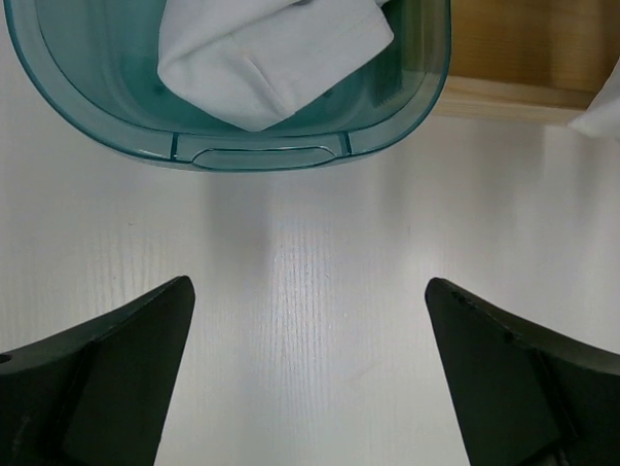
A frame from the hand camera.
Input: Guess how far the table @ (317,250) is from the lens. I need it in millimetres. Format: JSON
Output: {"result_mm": 325}
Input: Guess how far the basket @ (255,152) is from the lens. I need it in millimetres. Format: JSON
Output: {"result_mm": 234}
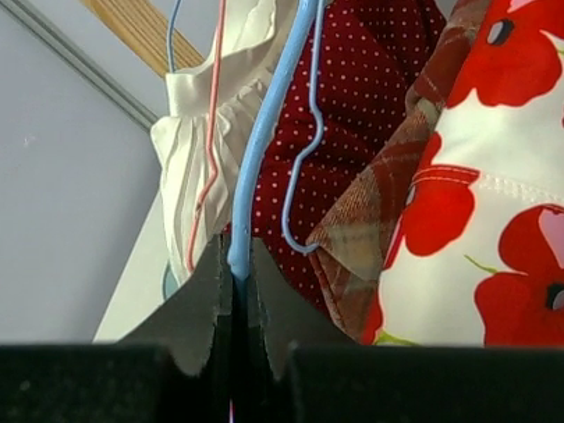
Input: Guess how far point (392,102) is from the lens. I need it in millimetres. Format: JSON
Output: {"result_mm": 499}
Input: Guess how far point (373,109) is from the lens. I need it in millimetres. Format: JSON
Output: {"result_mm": 489}
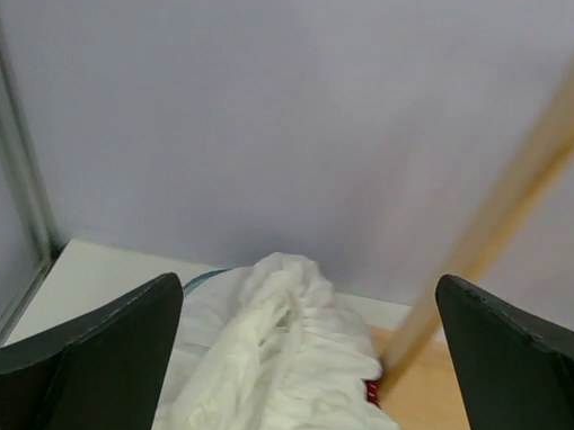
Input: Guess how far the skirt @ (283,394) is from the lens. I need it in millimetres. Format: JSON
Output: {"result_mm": 389}
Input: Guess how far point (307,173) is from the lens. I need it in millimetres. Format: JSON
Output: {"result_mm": 583}
